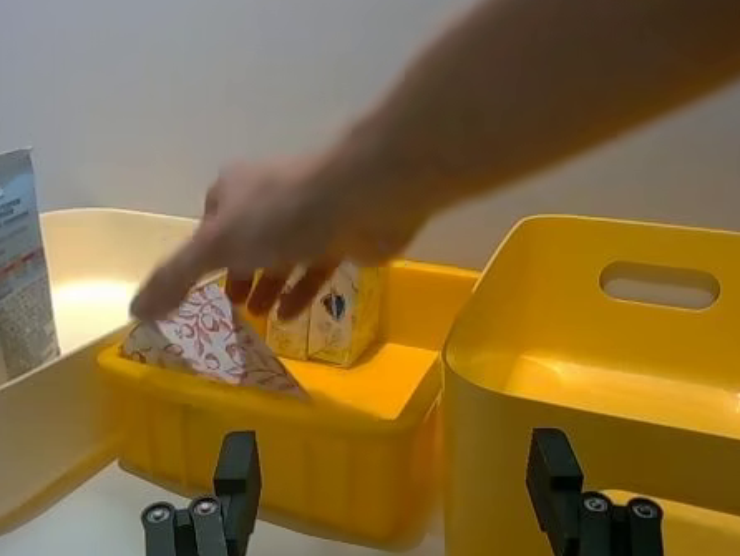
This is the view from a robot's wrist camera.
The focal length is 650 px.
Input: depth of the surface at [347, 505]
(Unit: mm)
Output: 318 millimeters
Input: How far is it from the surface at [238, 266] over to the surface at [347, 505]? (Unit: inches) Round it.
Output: 5 inches
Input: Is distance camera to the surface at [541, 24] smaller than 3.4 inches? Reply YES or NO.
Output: NO
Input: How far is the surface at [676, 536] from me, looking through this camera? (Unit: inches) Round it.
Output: 13 inches
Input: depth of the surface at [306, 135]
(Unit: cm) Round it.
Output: 54 centimeters
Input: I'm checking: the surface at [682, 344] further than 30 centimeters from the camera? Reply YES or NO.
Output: YES
